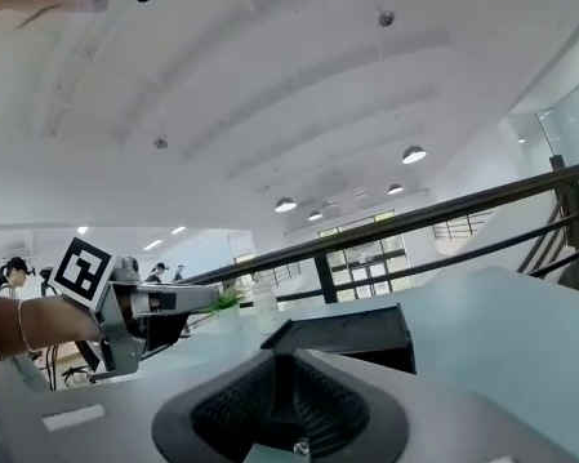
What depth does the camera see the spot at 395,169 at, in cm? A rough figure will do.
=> approx. 630 cm
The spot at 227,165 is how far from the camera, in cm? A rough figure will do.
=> approx. 455 cm
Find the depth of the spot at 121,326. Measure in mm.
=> approx. 141 mm
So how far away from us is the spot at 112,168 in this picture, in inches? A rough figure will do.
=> approx. 112 in
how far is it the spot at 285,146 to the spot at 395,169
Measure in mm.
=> approx. 4142 mm
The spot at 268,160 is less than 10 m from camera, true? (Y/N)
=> Y
